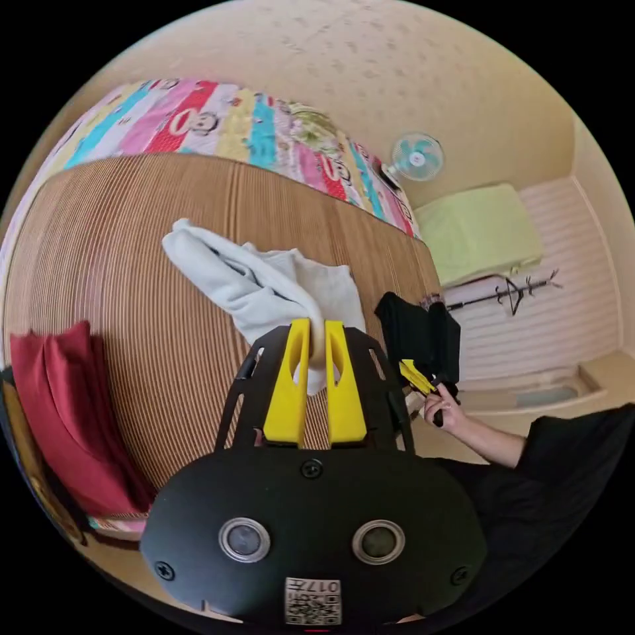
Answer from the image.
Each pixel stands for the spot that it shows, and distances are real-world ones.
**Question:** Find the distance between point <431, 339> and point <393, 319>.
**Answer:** about 21.6 cm

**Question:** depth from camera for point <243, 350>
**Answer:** about 31.1 cm

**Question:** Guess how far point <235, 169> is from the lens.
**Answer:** about 34.7 cm

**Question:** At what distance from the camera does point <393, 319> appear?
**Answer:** about 54.4 cm

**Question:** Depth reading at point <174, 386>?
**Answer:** about 22.9 cm

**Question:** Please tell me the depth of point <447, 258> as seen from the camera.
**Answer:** about 140.0 cm

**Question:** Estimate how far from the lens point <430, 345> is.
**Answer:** about 61.2 cm

